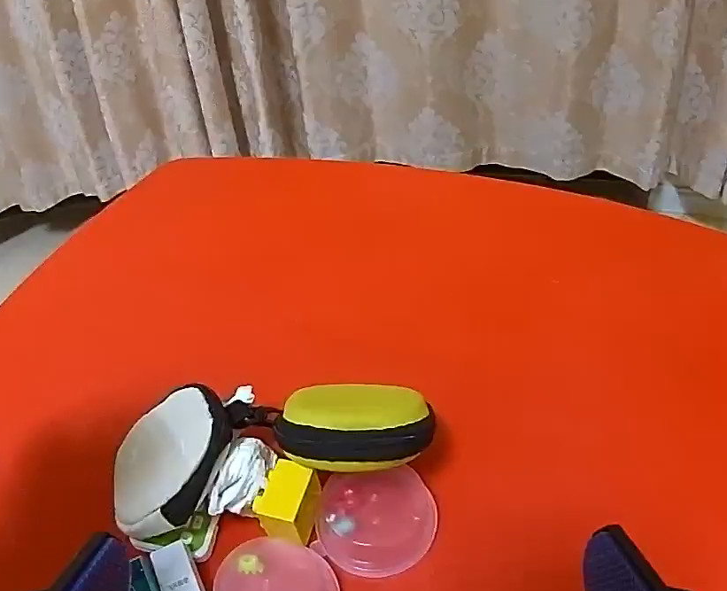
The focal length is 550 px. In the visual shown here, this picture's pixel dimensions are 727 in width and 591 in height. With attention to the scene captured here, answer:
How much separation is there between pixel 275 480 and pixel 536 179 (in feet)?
3.904

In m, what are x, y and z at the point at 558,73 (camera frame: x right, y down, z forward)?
(0.414, -0.492, 1.060)

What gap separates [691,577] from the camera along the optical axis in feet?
0.684

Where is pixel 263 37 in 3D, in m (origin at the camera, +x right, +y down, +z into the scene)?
(-0.208, -0.563, 1.073)

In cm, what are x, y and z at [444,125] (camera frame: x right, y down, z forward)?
(17.8, -38.3, 117.1)

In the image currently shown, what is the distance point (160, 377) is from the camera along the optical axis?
1.132 ft

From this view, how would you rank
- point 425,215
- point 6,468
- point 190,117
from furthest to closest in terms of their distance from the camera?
point 190,117
point 425,215
point 6,468

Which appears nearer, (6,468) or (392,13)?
(6,468)

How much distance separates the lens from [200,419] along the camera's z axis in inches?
10.31

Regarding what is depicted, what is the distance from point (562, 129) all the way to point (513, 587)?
1119mm

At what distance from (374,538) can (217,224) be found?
0.340 metres

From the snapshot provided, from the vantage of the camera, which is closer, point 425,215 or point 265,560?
point 265,560

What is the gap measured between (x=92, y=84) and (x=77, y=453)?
45.34 inches

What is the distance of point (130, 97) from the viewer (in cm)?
116.2

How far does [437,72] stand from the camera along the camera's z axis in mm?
1095

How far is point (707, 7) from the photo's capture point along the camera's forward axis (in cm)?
90.5

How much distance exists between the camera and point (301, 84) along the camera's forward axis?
3.681 ft

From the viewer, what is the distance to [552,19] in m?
0.985

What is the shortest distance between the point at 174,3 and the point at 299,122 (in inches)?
16.13

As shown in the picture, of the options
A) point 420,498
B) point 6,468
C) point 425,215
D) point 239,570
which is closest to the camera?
point 239,570

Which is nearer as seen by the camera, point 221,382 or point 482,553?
point 482,553

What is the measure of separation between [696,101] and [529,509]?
3.949ft

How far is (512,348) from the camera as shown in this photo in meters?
0.340
